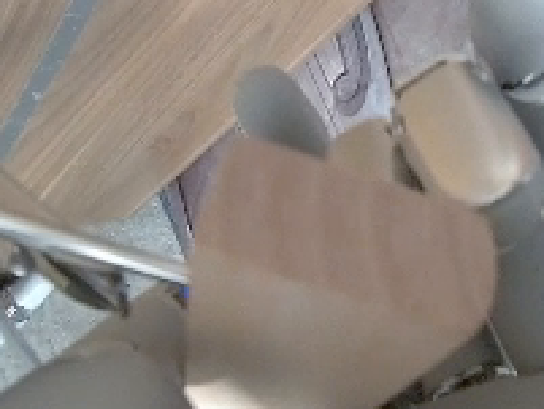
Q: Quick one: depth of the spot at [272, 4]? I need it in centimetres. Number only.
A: 54.8
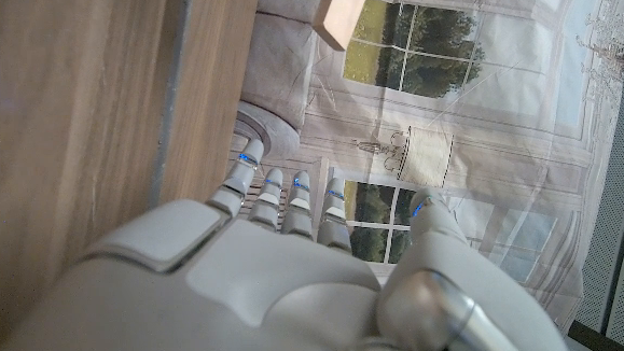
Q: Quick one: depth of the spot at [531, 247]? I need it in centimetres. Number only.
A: 55.4
